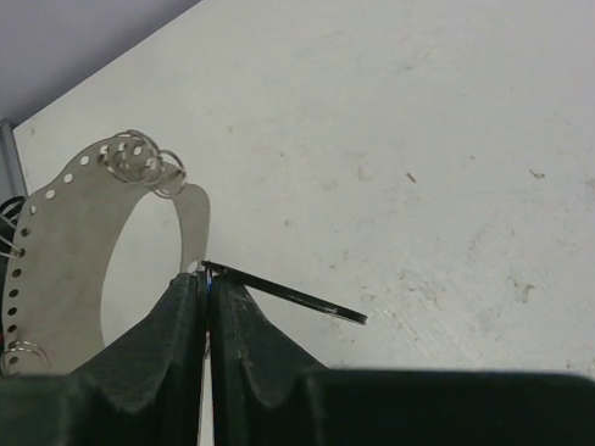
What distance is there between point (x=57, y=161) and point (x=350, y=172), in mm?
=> 356 millimetres
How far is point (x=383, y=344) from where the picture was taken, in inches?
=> 15.8 inches
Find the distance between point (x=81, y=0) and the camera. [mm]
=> 615 millimetres
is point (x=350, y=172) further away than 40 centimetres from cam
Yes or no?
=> yes
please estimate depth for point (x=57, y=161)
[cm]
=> 60.4 centimetres
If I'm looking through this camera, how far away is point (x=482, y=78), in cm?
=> 49.5 centimetres
